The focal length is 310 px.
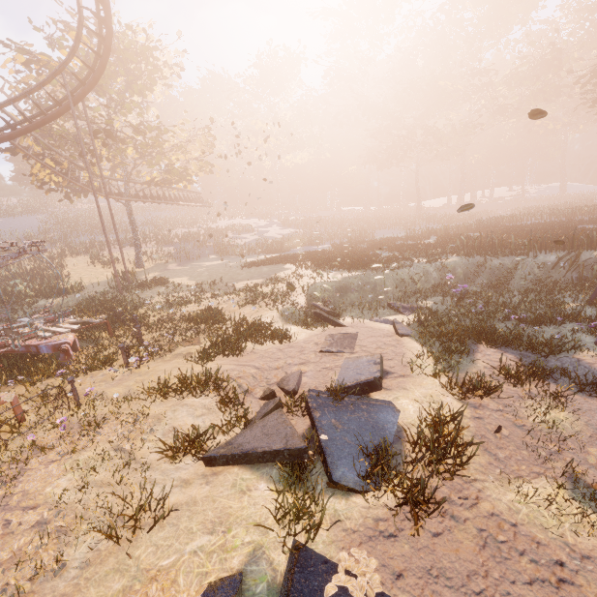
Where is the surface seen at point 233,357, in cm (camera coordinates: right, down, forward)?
(-205, 187, 975)

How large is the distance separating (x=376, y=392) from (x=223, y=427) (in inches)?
135

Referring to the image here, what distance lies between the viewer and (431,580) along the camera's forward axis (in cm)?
336

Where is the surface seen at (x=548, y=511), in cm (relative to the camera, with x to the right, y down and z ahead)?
(321, 274, 397)

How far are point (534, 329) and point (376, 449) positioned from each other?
727cm

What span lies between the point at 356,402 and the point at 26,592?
538 cm

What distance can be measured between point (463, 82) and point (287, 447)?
61.5 meters

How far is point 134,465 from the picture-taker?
5408 mm

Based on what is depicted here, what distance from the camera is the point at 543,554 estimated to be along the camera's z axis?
11.4 feet

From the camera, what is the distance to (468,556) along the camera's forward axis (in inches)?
139

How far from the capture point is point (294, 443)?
194 inches

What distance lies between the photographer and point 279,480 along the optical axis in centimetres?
492

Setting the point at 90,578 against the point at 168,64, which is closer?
the point at 90,578

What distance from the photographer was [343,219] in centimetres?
4990

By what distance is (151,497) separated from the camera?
14.4 feet

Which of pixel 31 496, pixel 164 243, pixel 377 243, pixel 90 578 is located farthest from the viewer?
pixel 164 243

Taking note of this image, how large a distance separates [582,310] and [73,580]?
13.3m

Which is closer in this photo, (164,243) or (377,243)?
(377,243)

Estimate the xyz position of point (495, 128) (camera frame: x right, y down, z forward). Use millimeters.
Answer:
(44061, -37981, 69761)

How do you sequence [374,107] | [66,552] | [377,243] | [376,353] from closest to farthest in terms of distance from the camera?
[66,552]
[376,353]
[377,243]
[374,107]

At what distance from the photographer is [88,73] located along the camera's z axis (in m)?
17.7

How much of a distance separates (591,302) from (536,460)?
27.9ft

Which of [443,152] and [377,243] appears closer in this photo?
[377,243]
